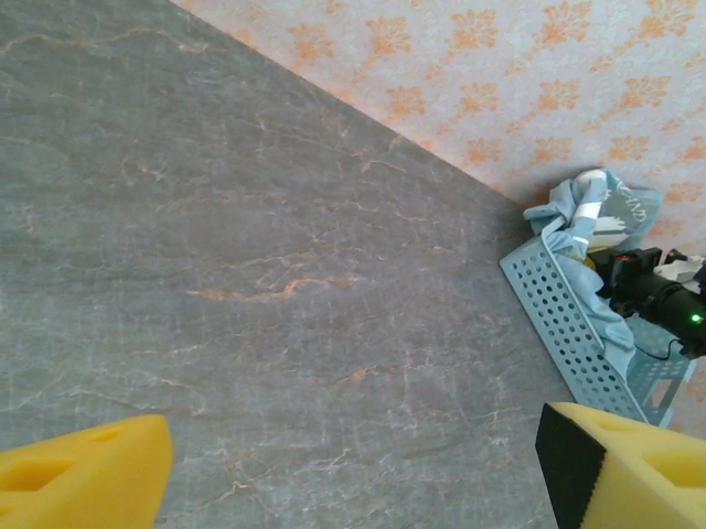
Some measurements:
Does the t-shirts at (585, 215) lie beyond 30 cm of the camera? Answer yes or no. Yes
How far into the scene is the point at (478, 335), counting from the camera? Answer in cm. 54.9 cm
Give me the range from the camera to the point at (203, 326). Answer in cm. 38.1 cm
For this image, determine the depth of the point at (399, 122). Answer in cm. 60.1 cm
Judging from the image, how far is the point at (246, 443) from the t-shirts at (585, 215)? Answer in cm. 49.3 cm
What depth does the camera see the point at (366, 313) at? Answer in cm. 47.3 cm
Which lies at a shorter distance from the camera: the point at (113, 136) or the point at (448, 298)? The point at (113, 136)
How far back from the lens is the point at (246, 443)? Answer in cm. 36.7 cm
